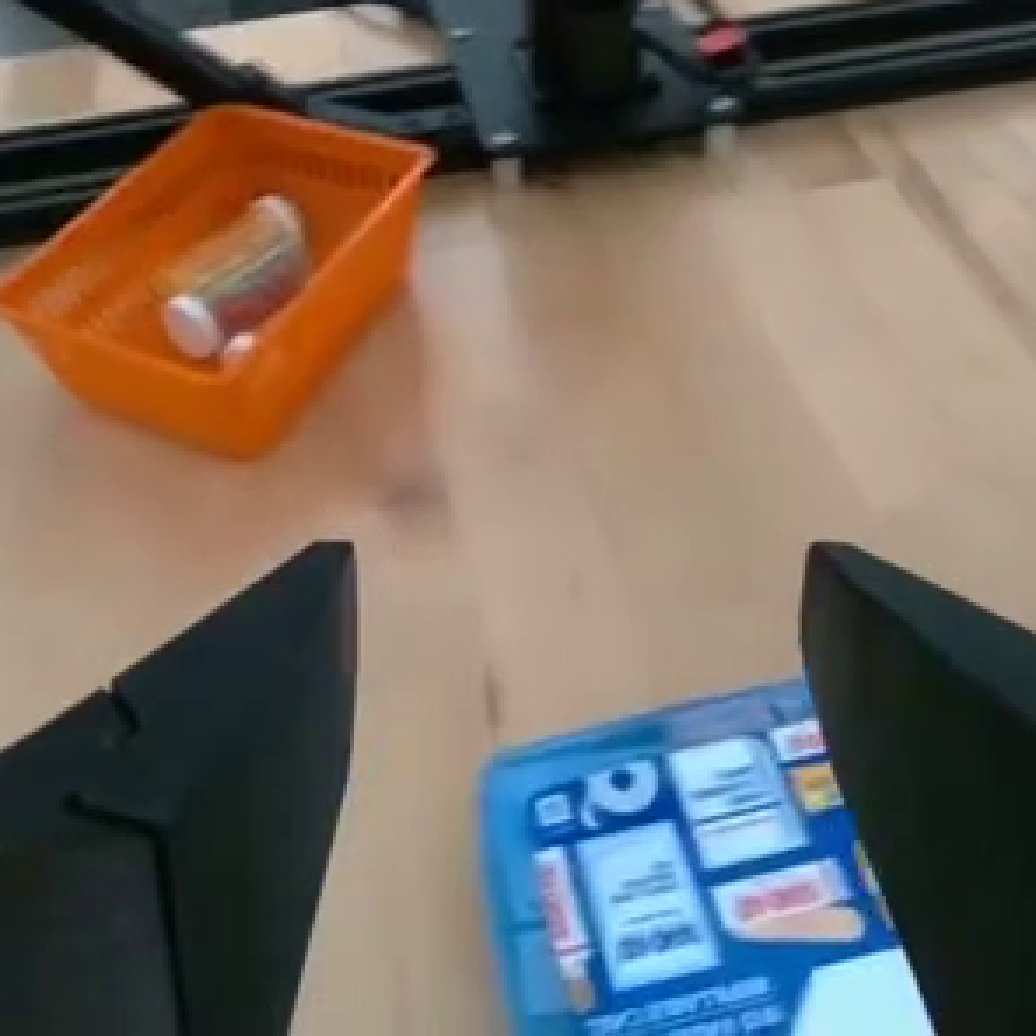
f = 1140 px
Which one is more in the foreground, the orange basket or the blue first-aid box?
Answer:
The blue first-aid box.
How far is the orange basket at (78, 299) to the blue first-aid box at (691, 918) (m)?
Answer:
0.32 m.
Could you tell me the width of the orange basket (m)?
Answer:
0.16 m.
